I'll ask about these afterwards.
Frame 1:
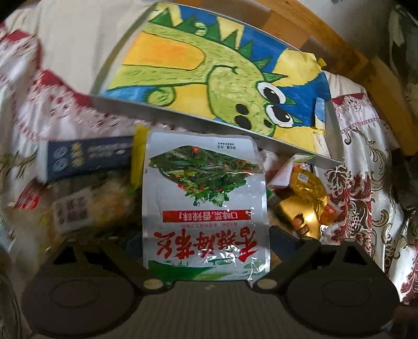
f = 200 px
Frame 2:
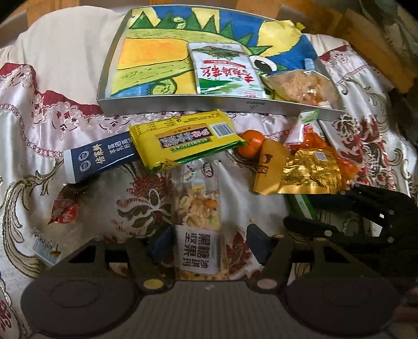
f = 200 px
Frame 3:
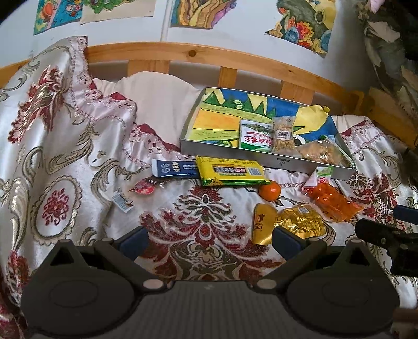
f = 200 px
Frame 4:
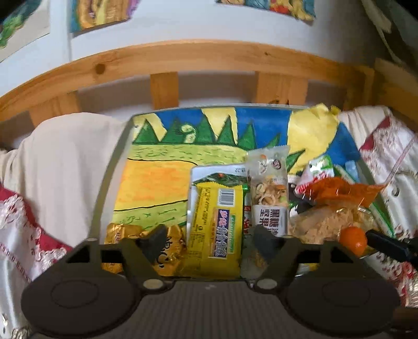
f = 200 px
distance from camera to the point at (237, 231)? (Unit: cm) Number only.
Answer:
18.0
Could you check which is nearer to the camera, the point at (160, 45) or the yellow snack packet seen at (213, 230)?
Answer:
yellow snack packet seen at (213, 230)
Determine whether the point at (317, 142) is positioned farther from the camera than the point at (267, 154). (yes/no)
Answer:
Yes
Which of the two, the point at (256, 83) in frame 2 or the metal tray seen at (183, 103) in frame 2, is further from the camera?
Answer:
point at (256, 83) in frame 2
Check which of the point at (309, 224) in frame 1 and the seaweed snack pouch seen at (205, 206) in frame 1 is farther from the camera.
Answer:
point at (309, 224) in frame 1
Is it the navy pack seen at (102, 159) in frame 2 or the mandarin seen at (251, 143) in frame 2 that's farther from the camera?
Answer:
mandarin
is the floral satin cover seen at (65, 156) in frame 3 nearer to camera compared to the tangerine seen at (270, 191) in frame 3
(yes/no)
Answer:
Yes
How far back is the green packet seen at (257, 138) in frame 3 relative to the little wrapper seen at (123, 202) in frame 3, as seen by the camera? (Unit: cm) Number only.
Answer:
16.0
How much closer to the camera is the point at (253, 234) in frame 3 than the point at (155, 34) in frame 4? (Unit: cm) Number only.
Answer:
4.1
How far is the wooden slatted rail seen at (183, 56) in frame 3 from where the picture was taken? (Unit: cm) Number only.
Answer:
43.2
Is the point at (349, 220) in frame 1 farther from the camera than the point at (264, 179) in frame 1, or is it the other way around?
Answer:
point at (349, 220) in frame 1
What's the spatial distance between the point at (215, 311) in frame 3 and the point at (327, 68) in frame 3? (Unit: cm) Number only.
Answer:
75.1
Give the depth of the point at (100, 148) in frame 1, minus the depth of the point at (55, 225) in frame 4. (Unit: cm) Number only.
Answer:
-4.0
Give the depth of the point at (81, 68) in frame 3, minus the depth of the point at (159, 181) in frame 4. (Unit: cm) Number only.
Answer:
7.1
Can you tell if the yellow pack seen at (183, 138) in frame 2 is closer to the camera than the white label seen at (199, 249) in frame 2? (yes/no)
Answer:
No
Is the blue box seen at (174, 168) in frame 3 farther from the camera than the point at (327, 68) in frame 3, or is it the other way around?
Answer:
point at (327, 68) in frame 3
